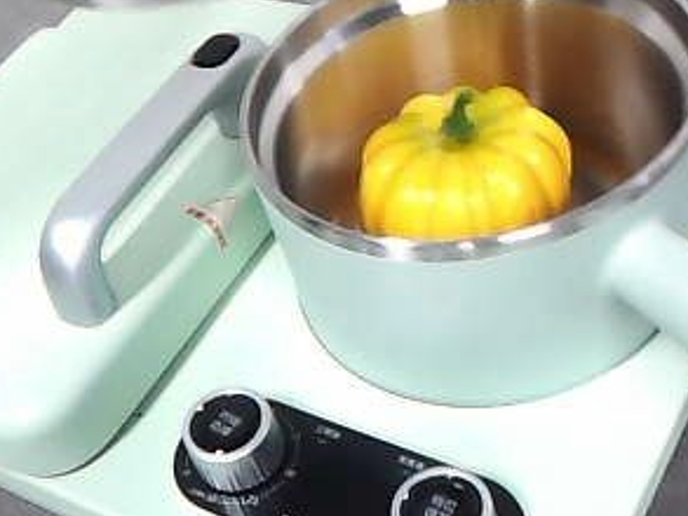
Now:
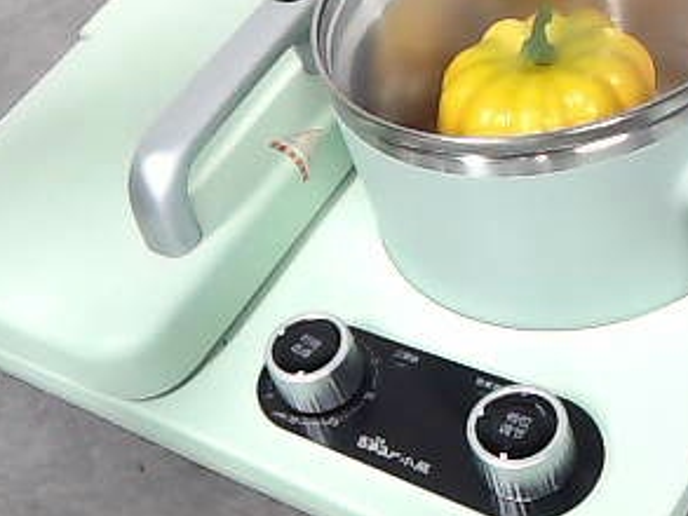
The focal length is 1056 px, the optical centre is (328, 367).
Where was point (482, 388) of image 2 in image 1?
[406, 467]
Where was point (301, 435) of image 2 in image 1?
[219, 514]
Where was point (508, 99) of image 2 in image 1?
[430, 177]
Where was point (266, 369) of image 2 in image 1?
[183, 445]
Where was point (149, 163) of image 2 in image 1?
[60, 231]
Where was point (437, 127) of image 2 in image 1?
[360, 208]
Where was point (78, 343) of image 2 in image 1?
out of view
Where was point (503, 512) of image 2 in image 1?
out of view
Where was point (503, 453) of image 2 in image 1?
out of view
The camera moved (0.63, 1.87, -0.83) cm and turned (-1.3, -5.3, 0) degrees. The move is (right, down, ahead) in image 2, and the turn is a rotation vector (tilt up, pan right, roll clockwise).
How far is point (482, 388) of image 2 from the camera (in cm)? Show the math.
In image 1: (406, 467)
Lens distortion: small
With the camera's turn undone = (406, 467) rotated by (1.3, 5.3, 0) degrees = (505, 444)
Shift in y = 444 − 388 = 56 px
Pixels from centre = 444 − 367 = 77 px
Depth = (focal length × move down − pixels from centre × move ahead) ÷ shift = (1056 × 1.87 − 77 × (-0.83)) ÷ 56 = (1974.72 − (-63.91)) ÷ 56 = 2038.63 ÷ 56 = 36.4 cm
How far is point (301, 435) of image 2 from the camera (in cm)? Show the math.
In image 1: (219, 514)
Lens distortion: small
With the camera's turn undone = (219, 514) rotated by (1.3, 5.3, 0) degrees = (317, 489)
Shift in y = 489 − 435 = 54 px
Pixels from centre = 489 − 367 = 122 px
Depth = (focal length × move down − pixels from centre × move ahead) ÷ shift = (1056 × 1.87 − 122 × (-0.83)) ÷ 54 = (1974.72 − (-101.26)) ÷ 54 = 2075.98 ÷ 54 = 38.4 cm
